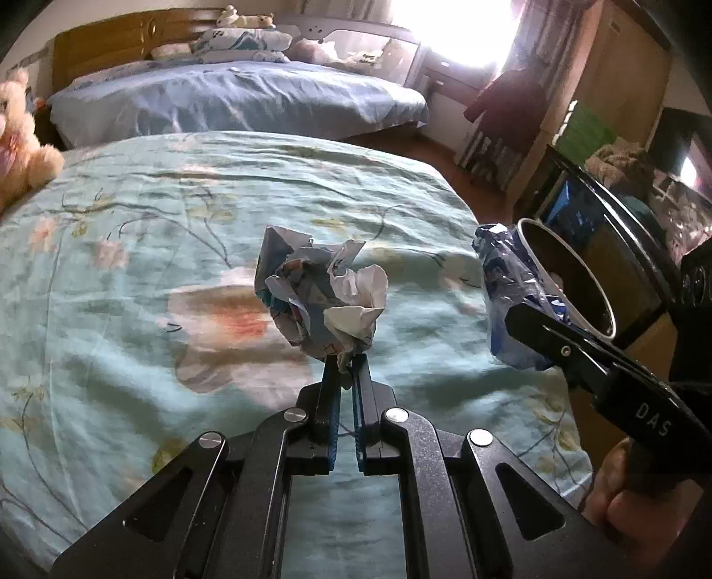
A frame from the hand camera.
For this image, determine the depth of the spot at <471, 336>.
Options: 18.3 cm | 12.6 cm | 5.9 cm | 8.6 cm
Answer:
18.3 cm
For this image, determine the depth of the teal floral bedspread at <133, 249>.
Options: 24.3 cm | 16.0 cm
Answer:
16.0 cm
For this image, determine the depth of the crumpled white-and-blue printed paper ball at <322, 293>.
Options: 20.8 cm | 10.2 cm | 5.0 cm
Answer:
10.2 cm
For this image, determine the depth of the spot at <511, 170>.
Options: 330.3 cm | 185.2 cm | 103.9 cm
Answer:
185.2 cm
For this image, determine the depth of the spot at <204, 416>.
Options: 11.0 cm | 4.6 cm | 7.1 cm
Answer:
11.0 cm
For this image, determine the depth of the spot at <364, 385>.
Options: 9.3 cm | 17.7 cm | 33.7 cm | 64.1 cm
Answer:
9.3 cm
